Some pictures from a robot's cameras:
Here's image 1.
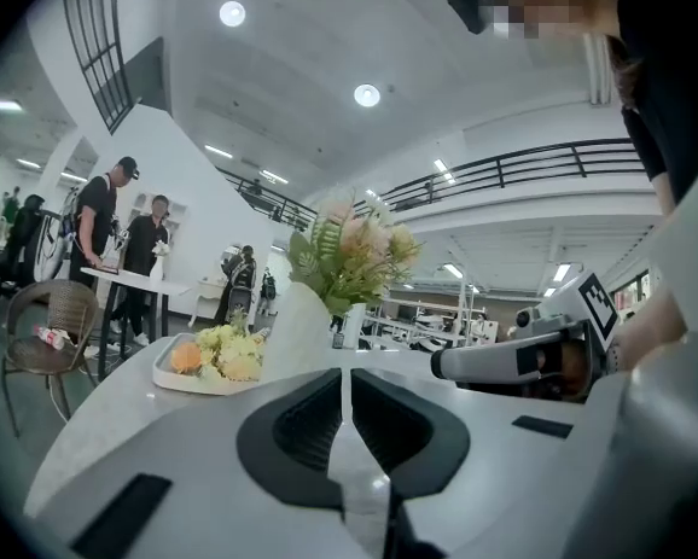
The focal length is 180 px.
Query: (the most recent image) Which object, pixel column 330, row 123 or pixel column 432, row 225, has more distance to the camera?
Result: pixel column 330, row 123
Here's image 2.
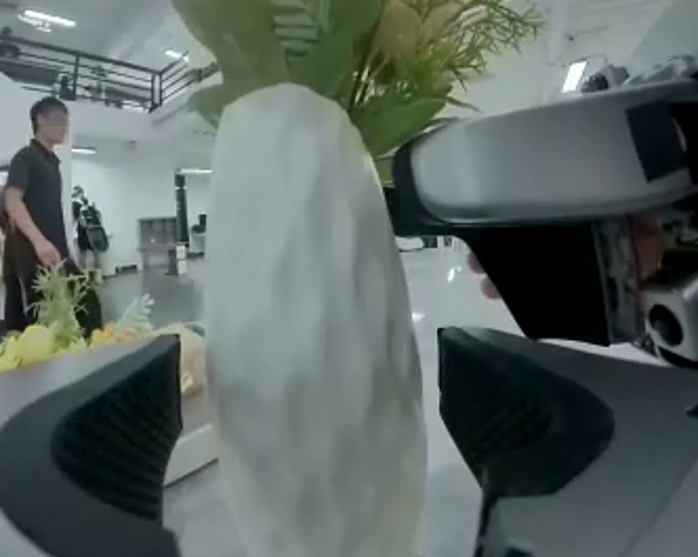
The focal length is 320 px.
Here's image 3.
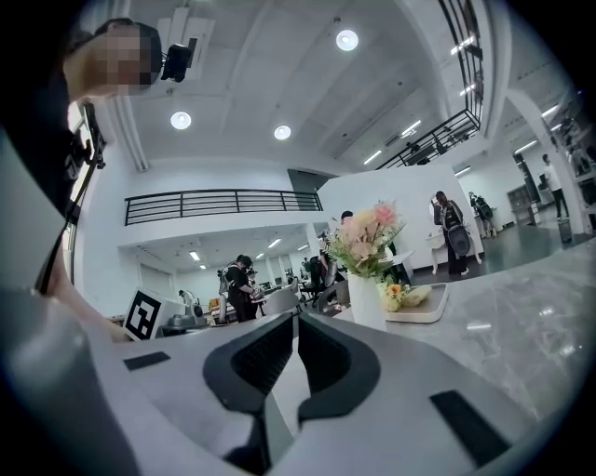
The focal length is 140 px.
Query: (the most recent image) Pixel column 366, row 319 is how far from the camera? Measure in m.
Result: approx. 0.26m
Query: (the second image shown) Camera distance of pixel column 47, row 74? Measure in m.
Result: approx. 2.66m
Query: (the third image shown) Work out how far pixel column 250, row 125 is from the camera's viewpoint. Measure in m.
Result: approx. 3.53m
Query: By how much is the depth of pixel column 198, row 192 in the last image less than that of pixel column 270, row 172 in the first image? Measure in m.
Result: 3.07m
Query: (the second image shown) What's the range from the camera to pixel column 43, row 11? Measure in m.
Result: approx. 2.88m
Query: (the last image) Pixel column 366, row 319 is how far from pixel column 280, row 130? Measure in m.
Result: approx. 4.56m
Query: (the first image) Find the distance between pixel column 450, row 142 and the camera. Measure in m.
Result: approx. 3.64m
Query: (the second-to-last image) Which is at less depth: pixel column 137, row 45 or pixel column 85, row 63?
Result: pixel column 85, row 63
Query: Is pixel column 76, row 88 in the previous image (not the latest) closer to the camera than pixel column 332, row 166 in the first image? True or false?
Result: true
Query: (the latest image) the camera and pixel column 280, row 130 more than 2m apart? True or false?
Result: true
